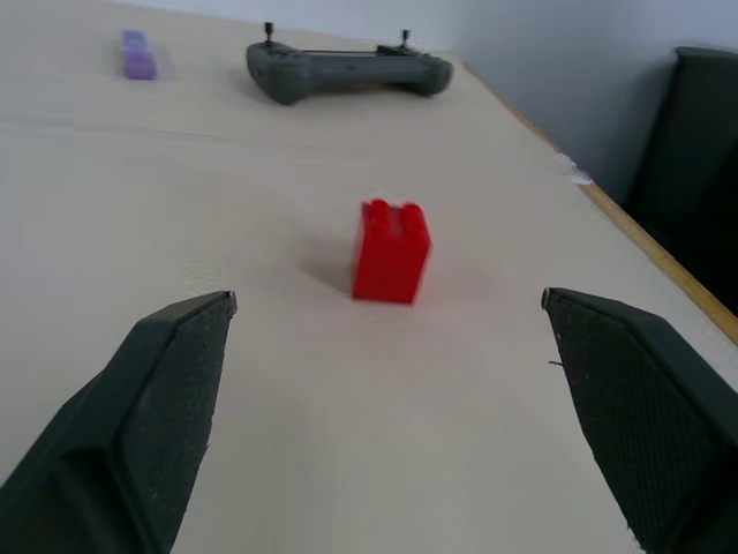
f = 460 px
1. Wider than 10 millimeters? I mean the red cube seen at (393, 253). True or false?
True.
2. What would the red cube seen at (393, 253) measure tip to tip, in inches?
2.0 inches.
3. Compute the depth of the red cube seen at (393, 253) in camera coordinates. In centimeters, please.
21.5 centimeters.
